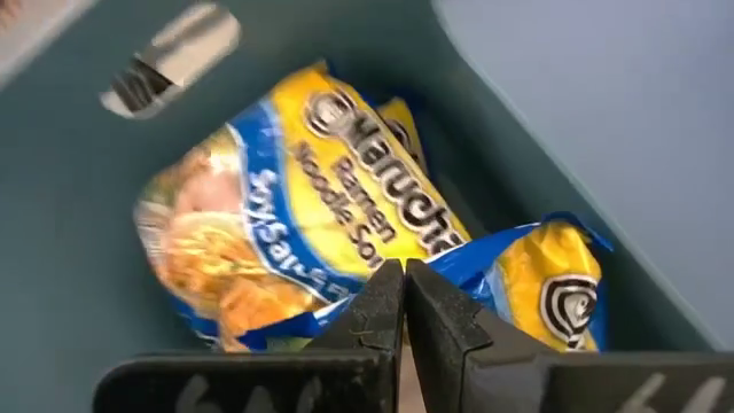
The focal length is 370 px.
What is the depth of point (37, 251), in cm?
14.8
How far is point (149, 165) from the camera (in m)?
0.174
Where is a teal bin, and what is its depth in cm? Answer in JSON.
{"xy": [75, 161], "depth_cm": 15.3}
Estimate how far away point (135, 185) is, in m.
0.174
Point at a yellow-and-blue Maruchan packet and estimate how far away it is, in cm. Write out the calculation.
Pixel: (299, 200)
Opposite edges: (176, 309), (399, 142)
Apparent size = √((399 − 176)² + (309 − 142)²) = 279 px
Physical size ≈ 11.6 cm
Distance from the camera = focal length × physical size ÷ apparent size = 370 × 11.6 ÷ 279 = 15.4 cm
